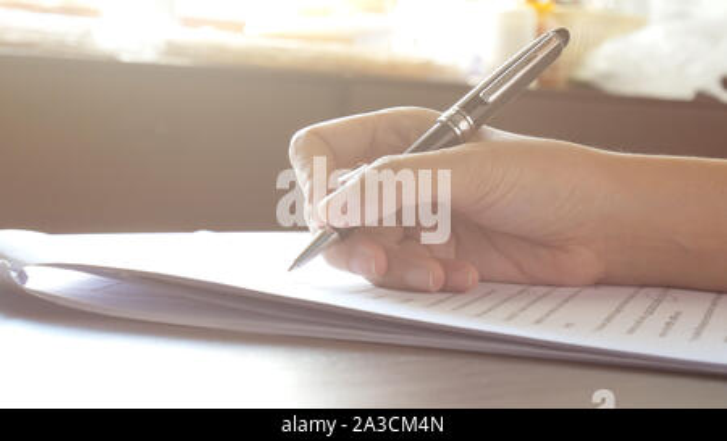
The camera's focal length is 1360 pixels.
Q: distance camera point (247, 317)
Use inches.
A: Somewhere near 16.4in.
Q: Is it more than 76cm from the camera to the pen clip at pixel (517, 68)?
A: No.
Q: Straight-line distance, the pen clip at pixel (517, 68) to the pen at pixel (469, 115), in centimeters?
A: My estimate is 2.5cm.
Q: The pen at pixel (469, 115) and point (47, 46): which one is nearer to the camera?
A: the pen at pixel (469, 115)
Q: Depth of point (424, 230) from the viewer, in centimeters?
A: Estimated at 53.5cm.
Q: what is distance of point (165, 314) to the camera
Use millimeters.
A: Maybe 417mm.
